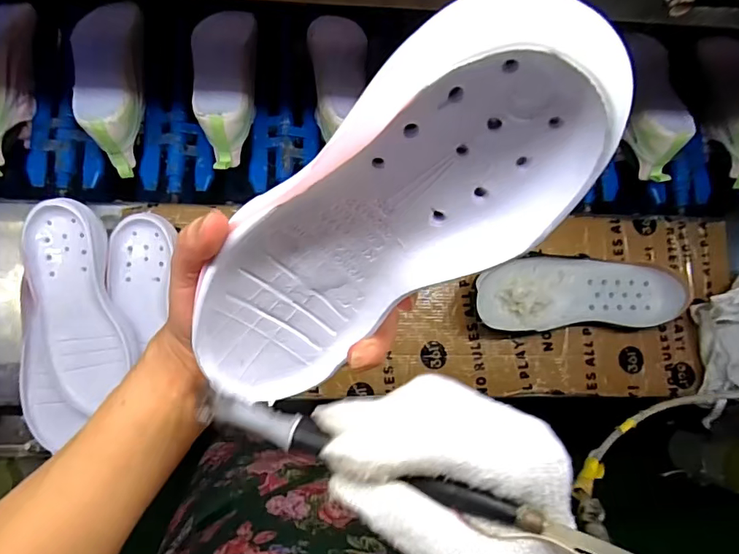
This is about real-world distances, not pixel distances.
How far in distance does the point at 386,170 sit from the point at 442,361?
0.452 m

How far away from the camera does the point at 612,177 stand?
68.7 cm

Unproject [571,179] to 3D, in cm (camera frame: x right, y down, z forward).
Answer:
(6.4, -3.1, 15.9)

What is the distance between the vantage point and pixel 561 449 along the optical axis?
0.215 metres

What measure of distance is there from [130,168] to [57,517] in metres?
0.455

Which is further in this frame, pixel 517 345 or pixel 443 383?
pixel 517 345

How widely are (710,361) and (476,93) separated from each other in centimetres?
62.4

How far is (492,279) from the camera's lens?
0.584m

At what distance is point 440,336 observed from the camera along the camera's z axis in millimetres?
605

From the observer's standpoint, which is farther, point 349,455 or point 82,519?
point 82,519

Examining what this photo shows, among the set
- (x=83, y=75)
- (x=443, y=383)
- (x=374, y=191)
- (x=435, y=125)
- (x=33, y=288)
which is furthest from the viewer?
(x=83, y=75)

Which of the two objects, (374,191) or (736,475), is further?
(736,475)

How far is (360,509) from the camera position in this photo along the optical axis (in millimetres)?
203

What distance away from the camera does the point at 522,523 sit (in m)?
0.200

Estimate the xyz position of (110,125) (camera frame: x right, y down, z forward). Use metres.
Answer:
(-0.288, -0.169, 0.531)

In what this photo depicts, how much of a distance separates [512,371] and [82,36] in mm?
653

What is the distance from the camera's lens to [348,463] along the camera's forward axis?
0.196 m

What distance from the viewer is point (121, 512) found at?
0.862 ft

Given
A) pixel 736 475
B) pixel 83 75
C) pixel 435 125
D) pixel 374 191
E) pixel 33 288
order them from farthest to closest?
pixel 736 475
pixel 83 75
pixel 33 288
pixel 374 191
pixel 435 125

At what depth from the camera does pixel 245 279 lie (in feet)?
0.770

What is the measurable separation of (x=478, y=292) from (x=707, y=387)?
323mm

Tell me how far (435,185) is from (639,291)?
1.769ft

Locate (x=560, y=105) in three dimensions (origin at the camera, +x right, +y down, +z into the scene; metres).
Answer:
(0.059, -0.053, 0.155)
